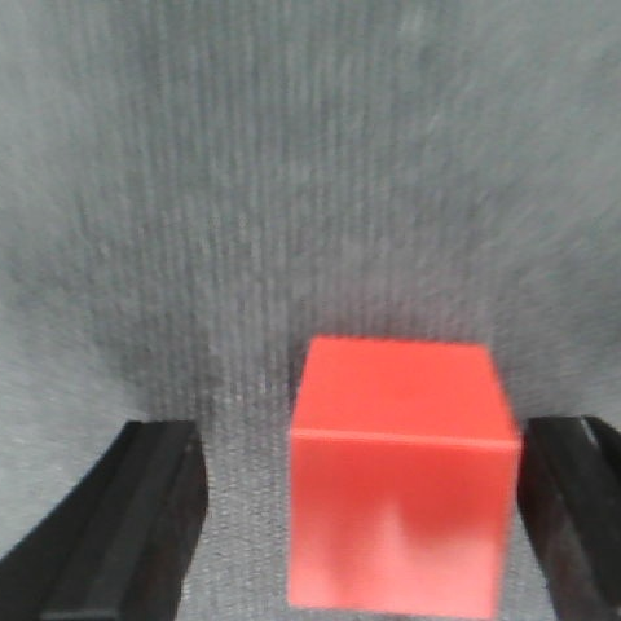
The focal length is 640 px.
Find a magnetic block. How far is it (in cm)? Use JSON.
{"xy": [406, 436], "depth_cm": 8.9}
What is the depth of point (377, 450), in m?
0.089
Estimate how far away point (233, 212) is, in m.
0.113
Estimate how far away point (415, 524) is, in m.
0.093
